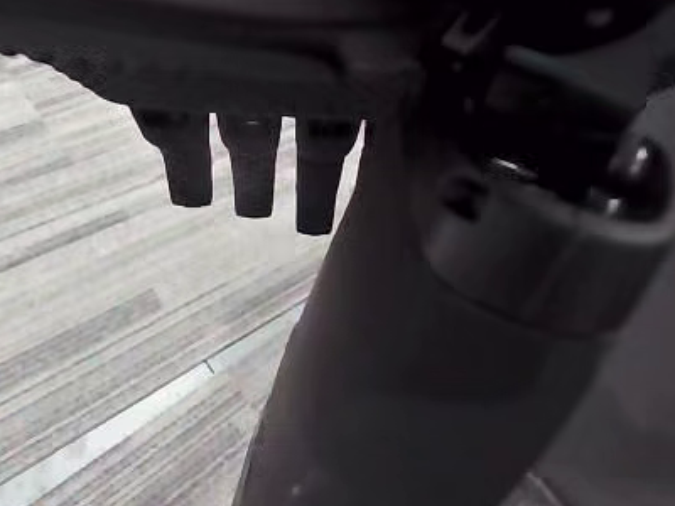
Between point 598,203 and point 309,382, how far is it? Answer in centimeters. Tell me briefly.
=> It comes to 6.1 cm.
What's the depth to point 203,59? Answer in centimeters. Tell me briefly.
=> It's about 6.1 cm away.
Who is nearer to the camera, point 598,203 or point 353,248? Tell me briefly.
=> Pretty sure it's point 598,203.
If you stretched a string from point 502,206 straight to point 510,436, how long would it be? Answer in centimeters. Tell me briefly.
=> About 4.1 cm, straight-line.
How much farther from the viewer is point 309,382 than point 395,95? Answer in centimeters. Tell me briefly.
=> Close to 3.3 cm.
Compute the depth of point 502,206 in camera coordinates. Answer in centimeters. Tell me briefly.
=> It's 6.3 cm away.
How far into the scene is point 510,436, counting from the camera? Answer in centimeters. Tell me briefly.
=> Looks like 8.3 cm.
